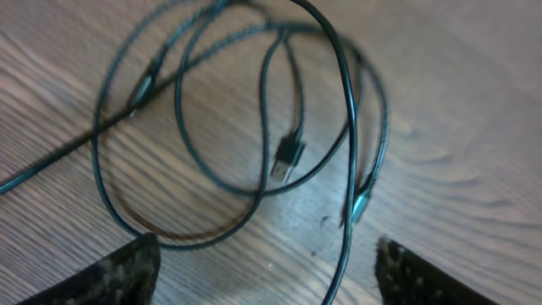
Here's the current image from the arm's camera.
[request] Left or right of the gripper: the small plug near [292, 146]?
[reply] right
[request] How far to go forward till I'm level with the small plug near [292, 146]?
[reply] about 10.3cm
